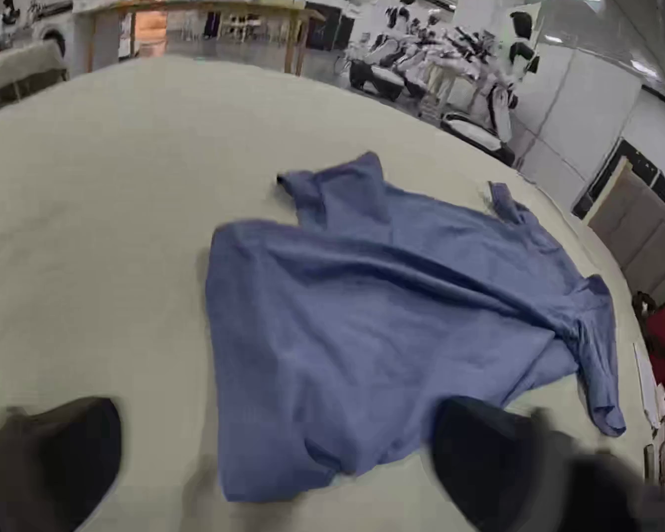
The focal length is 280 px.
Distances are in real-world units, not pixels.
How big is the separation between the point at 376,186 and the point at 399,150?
0.659ft

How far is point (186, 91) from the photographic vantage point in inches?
15.56

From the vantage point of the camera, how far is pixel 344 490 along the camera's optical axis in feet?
0.397

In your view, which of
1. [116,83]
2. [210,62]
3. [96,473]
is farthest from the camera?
[210,62]

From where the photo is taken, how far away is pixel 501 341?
24.4 cm

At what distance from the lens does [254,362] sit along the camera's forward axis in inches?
5.85

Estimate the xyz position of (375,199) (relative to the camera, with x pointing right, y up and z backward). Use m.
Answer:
(0.049, 0.074, -0.312)

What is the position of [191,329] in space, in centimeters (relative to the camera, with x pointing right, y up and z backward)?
(-8.0, -3.7, -14.6)

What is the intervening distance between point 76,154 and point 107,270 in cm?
19.1

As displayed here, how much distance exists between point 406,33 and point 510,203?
3450 millimetres

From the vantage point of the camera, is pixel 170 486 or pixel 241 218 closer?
pixel 170 486

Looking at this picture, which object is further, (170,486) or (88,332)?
(88,332)

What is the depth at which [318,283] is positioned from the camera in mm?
208

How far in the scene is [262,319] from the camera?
0.543 ft

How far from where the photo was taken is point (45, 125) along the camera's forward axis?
220mm

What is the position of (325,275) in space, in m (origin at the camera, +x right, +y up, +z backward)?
(-0.005, -0.007, -0.216)

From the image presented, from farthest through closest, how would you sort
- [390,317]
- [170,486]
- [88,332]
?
[390,317]
[88,332]
[170,486]

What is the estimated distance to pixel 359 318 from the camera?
0.651 feet

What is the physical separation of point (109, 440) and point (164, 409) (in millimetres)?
63

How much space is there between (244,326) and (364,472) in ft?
0.367

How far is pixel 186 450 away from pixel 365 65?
381.2 centimetres

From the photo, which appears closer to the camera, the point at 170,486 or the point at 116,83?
the point at 170,486

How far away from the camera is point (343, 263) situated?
0.223 metres
